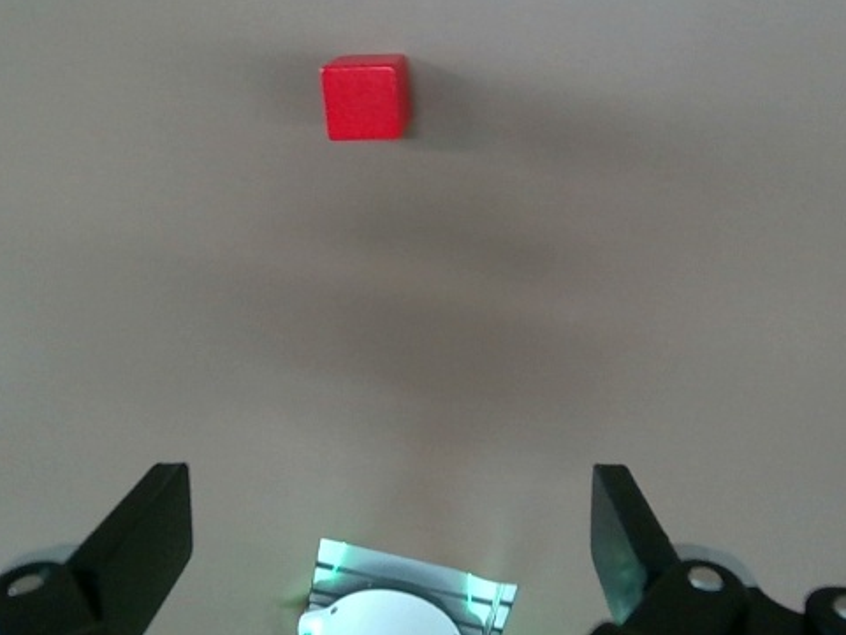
Q: Measure the sideways offset of the red block at (363, 87) from the jaws.
a) left 37 millimetres b) right 37 millimetres
A: a)
Q: vertical offset, wrist-cam image, gripper line to the red block at (363, 87)
a) down 124 millimetres b) up 124 millimetres
A: b)
Q: How far past the fingertips, in the pointing direction, is the red block at (363, 87)?
a) 484 millimetres b) 164 millimetres c) 833 millimetres d) 282 millimetres
A: d)
